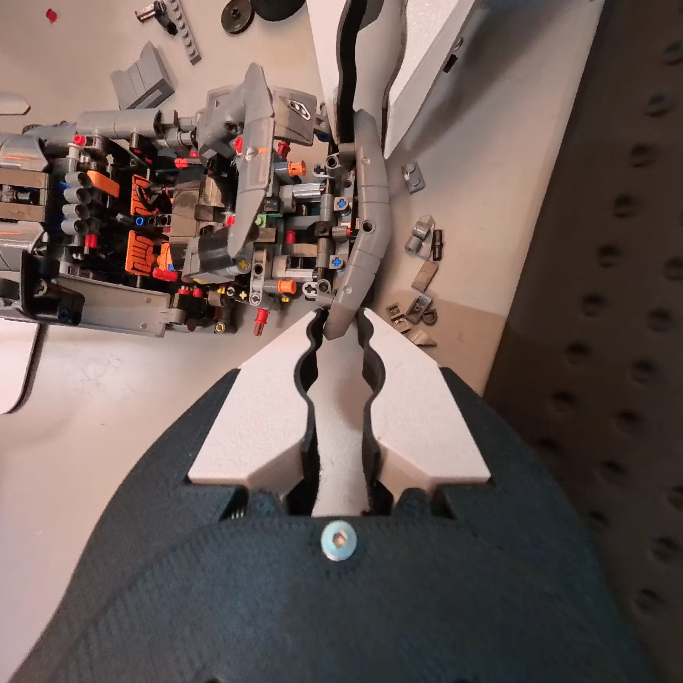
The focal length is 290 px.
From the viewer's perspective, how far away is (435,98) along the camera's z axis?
162mm

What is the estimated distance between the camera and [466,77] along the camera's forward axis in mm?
159

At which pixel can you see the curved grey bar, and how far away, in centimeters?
(369, 229), 14.2 centimeters

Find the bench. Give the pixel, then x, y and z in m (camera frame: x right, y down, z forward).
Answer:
[111,425], at (-0.169, 0.061, 0.210)

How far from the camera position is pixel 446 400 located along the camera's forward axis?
0.270 feet

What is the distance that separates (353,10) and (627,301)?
16.1 centimetres

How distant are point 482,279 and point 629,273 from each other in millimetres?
56

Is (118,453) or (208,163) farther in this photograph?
(118,453)

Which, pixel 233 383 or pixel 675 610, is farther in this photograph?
pixel 675 610

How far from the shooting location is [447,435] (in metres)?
0.07

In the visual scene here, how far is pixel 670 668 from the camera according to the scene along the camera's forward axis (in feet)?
0.36

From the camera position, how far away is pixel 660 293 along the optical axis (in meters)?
0.12

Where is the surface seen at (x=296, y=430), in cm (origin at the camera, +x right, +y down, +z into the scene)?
(-1.2, 2.3, 7.3)

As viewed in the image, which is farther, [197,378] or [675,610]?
[197,378]

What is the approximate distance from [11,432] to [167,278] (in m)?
0.22

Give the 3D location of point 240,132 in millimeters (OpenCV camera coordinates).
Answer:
(-44, -91, 125)

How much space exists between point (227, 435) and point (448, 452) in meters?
0.05

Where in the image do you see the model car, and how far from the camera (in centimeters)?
(177, 221), 15.0 centimeters

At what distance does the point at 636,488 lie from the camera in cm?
11.5

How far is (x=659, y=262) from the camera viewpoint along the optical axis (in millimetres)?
117
